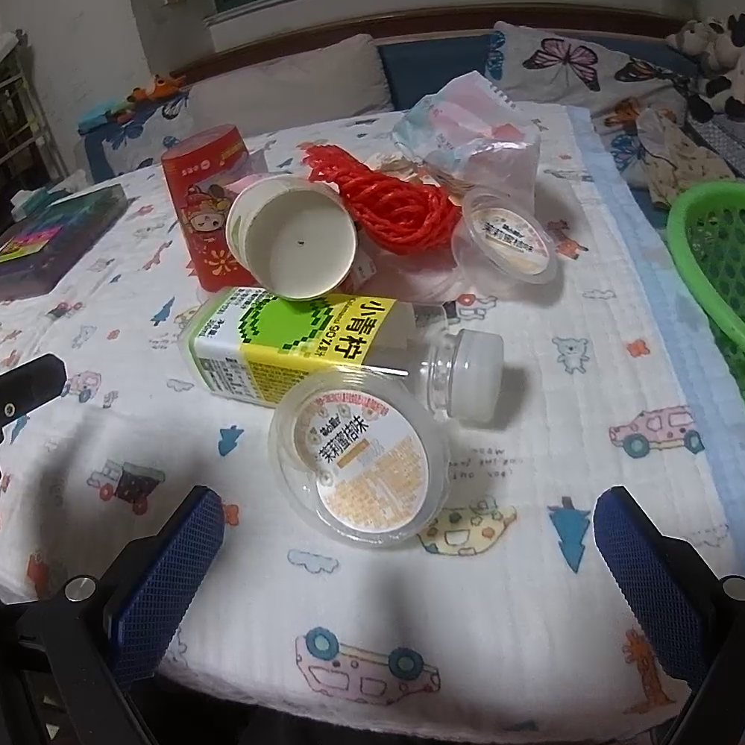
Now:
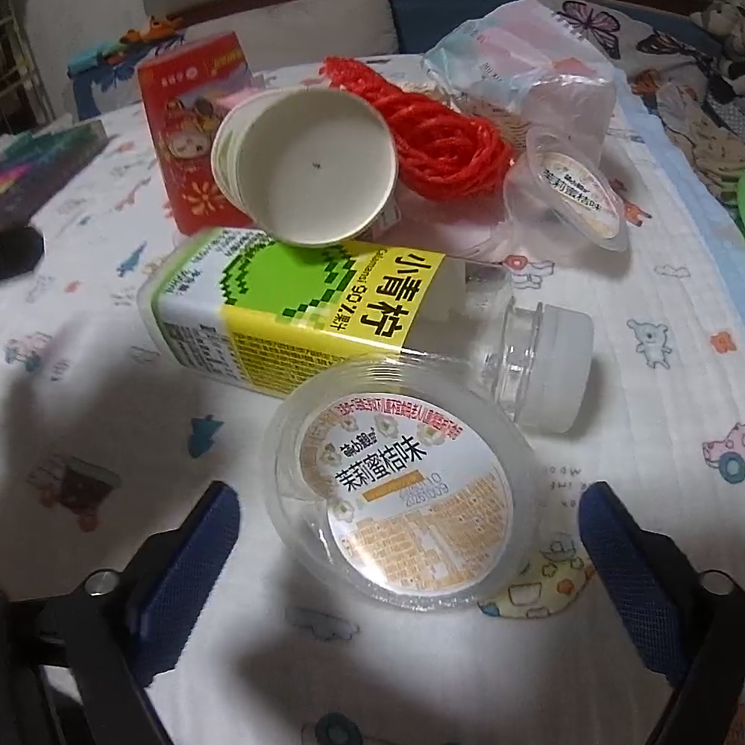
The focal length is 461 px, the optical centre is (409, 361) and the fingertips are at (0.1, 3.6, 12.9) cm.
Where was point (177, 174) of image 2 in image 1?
[199, 244]
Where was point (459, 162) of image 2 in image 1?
[415, 224]
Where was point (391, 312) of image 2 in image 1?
[355, 342]
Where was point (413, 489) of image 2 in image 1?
[365, 453]
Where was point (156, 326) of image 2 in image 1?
[192, 361]
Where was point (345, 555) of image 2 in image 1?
[328, 508]
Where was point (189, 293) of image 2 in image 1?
[216, 336]
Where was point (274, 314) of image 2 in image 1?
[276, 348]
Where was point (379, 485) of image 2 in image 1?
[345, 454]
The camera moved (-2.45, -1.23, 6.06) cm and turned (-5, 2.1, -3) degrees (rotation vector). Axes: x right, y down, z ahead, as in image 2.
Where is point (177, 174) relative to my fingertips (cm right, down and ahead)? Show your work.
Match in image 1: (199, 244)
Lens distortion: too large to triangulate
Depth ≈ 20.7 cm
Right of the camera ≈ -12.2 cm
Down from the camera ≈ -9.8 cm
From the fingertips = (right, down, depth) - fingertips = (-12.2, -9.8, 20.7) - (0.1, 3.6, 12.9) = (-12.3, -13.4, 7.8) cm
Would the fingertips close on that exact spot? no
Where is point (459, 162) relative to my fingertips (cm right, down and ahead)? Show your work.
Match in image 1: (415, 224)
Lens distortion: small
Corrected for the turn = (415, 224) rotated by (5, -2.1, 3) degrees = (406, 179)
Disparity in x = 406 - 459 = -53 px
Pixels from centre = 406 - 409 = -3 px
Depth = (focal length * move right - pixels from centre * move ahead) / disparity = (461 * (-2.45) - (-3) * 6.06) / (-53) = (-1129.45 - (-18.18)) / (-53) = -1111.27 / (-53) = 21.0 cm
Right of the camera ≈ 2.5 cm
Down from the camera ≈ -9.7 cm
From the fingertips = (right, down, depth) - fingertips = (2.5, -9.7, 21.0) - (0.1, 3.6, 12.9) = (2.4, -13.3, 8.1) cm
Would the fingertips close on that exact spot? no
